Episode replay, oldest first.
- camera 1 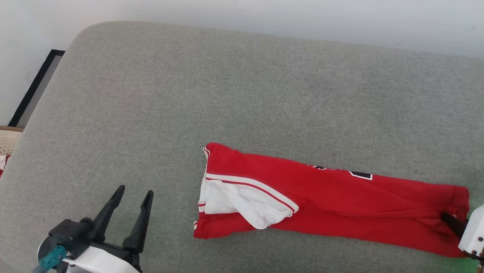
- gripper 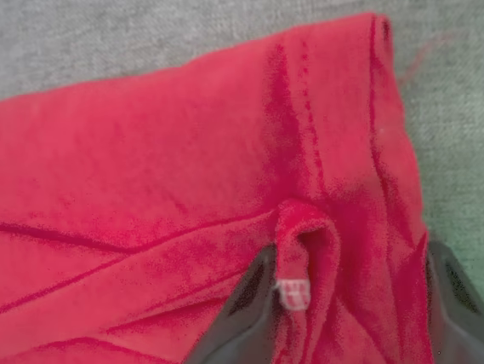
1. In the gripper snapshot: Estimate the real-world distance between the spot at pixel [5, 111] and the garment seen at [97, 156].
It comes to 3.5 centimetres.
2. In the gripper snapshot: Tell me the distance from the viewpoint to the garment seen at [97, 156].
Somewhere near 11.6 centimetres.
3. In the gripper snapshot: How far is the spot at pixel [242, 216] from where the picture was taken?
It's 10.4 centimetres away.
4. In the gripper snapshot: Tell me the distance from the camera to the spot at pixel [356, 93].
8.7 centimetres.
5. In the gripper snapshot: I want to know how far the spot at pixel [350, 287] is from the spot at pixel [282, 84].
I'd say 4.7 centimetres.
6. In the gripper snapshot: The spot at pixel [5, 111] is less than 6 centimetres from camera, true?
no
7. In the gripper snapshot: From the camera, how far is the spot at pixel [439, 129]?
Maybe 8.5 centimetres.
